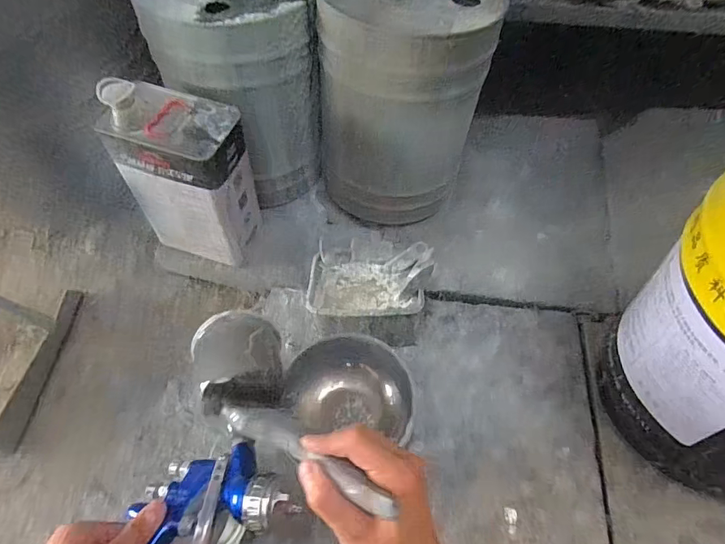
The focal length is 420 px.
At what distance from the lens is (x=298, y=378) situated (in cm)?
54.7

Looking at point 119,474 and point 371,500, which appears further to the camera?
point 119,474

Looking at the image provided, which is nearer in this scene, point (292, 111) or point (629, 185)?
point (292, 111)

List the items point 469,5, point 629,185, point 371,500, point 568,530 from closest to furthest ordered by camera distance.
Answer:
point 371,500
point 568,530
point 469,5
point 629,185

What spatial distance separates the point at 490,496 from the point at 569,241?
0.449 meters

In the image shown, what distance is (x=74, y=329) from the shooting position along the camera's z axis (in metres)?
0.724

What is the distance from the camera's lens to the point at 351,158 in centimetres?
66.8

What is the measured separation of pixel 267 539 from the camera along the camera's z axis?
0.486 meters

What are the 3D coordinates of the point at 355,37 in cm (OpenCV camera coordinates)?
(-0.9, -29.6, 52.8)

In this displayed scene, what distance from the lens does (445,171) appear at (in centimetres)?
70.0

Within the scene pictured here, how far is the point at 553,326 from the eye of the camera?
0.637m

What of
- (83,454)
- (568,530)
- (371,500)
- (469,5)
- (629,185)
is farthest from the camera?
(629,185)

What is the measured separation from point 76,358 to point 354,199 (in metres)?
0.537

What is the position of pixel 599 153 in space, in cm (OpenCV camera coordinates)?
(45.1, -22.6, 79.6)

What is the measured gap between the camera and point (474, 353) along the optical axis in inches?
23.94

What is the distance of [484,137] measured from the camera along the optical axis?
2.896 feet

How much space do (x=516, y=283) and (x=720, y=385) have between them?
338mm

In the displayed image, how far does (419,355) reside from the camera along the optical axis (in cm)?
61.1

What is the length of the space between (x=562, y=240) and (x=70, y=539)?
751 mm

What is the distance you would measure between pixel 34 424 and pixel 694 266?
872 mm

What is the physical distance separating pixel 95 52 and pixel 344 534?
2.539 feet

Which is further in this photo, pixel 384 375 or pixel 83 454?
pixel 83 454

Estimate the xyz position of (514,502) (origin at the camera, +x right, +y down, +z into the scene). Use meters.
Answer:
(0.179, 0.271, 0.492)
